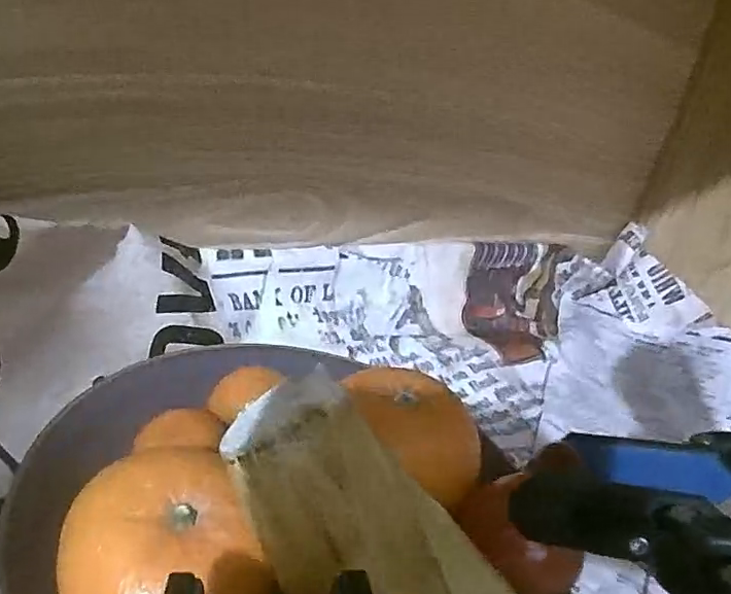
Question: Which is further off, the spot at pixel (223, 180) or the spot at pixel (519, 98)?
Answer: The spot at pixel (519, 98).

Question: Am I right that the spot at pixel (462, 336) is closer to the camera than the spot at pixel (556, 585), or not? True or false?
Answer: False.

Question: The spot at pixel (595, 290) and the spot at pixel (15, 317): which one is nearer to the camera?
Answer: The spot at pixel (15, 317).

